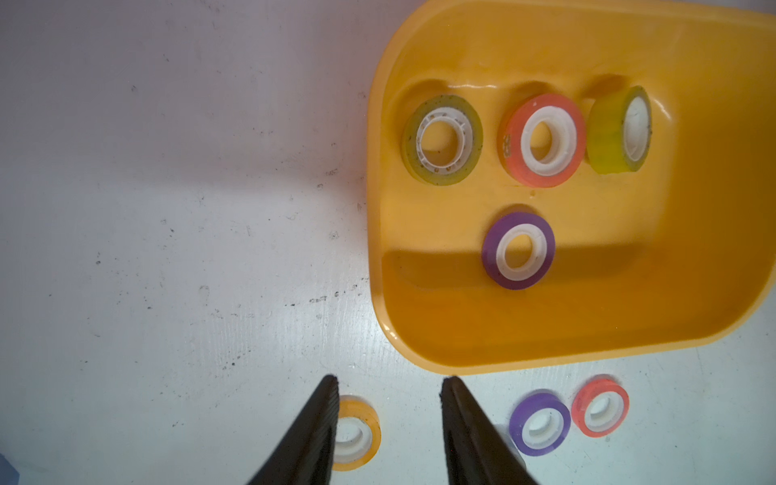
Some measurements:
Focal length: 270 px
For someone standing in front of the camera and facing it, is the yellow-green roll @ (616, 130) to their left or right?
A: left
B: right
A

If you ran np.flipud on the photo, which side would the purple roll @ (518, 251) appear on, right or left?
A: left
B: right
B

If y increases upward from the bottom of the image, is the y of the purple roll @ (518, 251) minus the y of the salmon roll @ (543, 141) negative or positive?
A: positive
B: negative
B

In top-left-origin pixel coordinates, would checking whether the y of the yellow-green roll @ (616, 130) is below the y of the purple roll @ (518, 251) numerically return true?
A: no
B: yes
B

